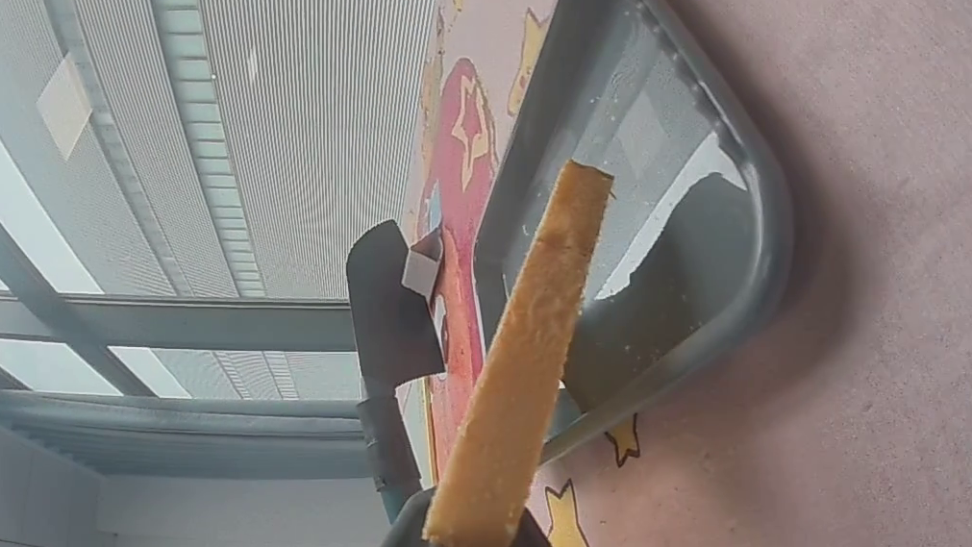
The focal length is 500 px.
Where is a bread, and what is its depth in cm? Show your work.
Location: (521, 366)
Edges: (487, 353), (562, 378)
Span in pixels = sqrt((562 - 487)**2 + (378 - 353)**2) = 79 px
Physical span ~ 1.2 cm
Depth = focal length * physical span / span in pixels = 500 * 1.2 / 79 = 7.6 cm
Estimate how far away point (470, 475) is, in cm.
6.5
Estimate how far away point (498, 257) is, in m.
0.221
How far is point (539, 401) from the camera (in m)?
0.072
